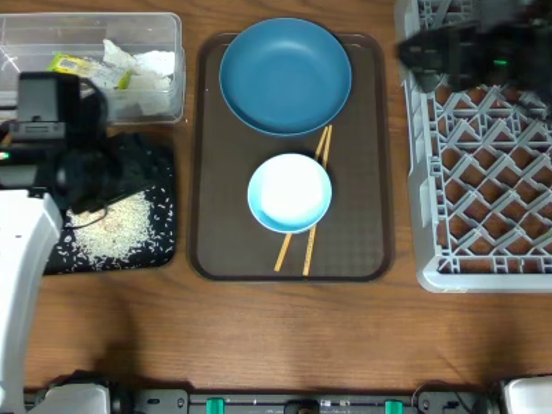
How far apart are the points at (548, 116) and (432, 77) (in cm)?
15.3
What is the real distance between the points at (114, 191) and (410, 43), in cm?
35.6
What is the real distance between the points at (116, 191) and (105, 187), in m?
0.028
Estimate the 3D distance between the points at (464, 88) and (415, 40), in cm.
7.0
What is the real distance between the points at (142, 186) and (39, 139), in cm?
13.5
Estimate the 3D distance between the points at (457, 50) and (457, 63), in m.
0.014
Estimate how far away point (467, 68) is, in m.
0.629
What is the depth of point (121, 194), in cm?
69.4
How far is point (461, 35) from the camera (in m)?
0.614
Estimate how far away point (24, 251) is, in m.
0.481
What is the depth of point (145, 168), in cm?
70.7
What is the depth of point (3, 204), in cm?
50.2
